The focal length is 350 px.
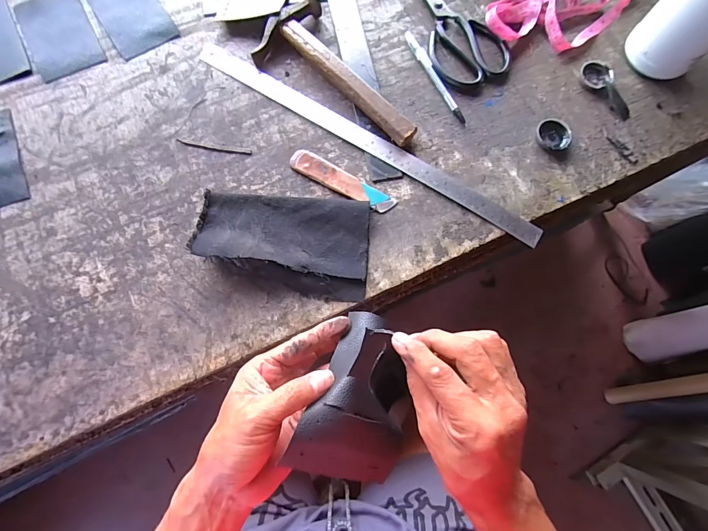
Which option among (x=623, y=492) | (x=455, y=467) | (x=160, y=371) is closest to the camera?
(x=455, y=467)

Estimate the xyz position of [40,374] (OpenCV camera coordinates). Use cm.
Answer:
(-31.7, 11.0, 35.6)

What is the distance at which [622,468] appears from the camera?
3.516ft

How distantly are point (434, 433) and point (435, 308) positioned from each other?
3.075 feet

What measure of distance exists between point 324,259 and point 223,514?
23.6cm

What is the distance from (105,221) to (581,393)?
4.416ft

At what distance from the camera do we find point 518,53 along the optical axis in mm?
479

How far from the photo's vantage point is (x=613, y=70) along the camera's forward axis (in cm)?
46.4

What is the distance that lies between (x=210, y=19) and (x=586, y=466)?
145.8cm

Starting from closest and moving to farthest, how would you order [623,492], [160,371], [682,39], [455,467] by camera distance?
1. [455,467]
2. [160,371]
3. [682,39]
4. [623,492]

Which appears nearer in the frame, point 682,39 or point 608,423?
point 682,39

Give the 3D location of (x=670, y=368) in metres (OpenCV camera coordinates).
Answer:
(1.011, 0.329, 1.124)

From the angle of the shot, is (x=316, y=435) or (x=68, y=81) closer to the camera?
(x=316, y=435)

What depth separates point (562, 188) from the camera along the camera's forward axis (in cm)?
42.5

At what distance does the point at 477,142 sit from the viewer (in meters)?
0.439

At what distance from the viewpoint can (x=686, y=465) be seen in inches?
41.24

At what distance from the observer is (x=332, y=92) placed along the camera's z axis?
0.451 meters

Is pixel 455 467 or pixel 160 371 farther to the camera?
pixel 160 371

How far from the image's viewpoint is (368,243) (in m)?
0.398

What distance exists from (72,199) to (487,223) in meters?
0.481

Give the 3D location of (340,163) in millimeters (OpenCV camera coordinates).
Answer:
(-16, -124, 425)

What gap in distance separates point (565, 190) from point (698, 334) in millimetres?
1045

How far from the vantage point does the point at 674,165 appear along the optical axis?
3.394 ft
